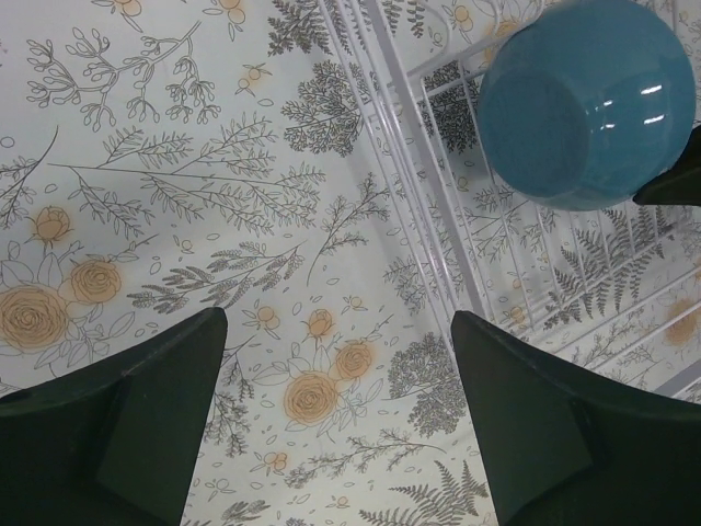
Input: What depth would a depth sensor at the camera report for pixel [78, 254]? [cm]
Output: 24.9 cm
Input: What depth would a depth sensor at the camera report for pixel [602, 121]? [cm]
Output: 19.5 cm
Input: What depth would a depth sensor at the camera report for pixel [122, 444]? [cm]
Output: 8.1 cm
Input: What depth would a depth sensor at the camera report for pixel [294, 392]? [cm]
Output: 30.4 cm
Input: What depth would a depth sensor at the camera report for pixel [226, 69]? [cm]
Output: 25.6 cm
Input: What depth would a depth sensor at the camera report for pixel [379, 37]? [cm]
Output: 28.0 cm
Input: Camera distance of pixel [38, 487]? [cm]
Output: 6.2 cm
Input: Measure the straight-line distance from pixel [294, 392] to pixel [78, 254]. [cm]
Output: 16.4 cm
